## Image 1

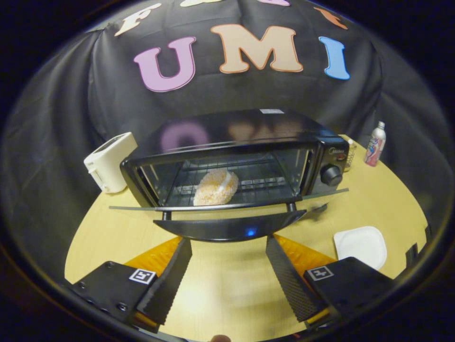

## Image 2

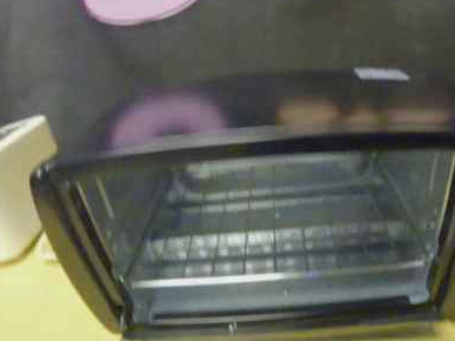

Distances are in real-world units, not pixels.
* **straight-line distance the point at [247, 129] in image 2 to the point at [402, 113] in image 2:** 0.099 meters.
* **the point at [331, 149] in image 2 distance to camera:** 0.202 meters.
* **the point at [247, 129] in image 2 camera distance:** 0.221 meters.
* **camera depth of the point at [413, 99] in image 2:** 0.259 meters.
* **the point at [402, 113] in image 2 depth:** 0.226 meters.
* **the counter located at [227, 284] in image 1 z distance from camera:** 0.184 meters.
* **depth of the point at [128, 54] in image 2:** 0.682 meters.
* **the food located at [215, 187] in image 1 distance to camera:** 0.218 meters.
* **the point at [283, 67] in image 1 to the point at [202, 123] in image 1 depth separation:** 0.184 meters.
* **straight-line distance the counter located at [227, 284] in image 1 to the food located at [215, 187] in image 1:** 0.186 meters.
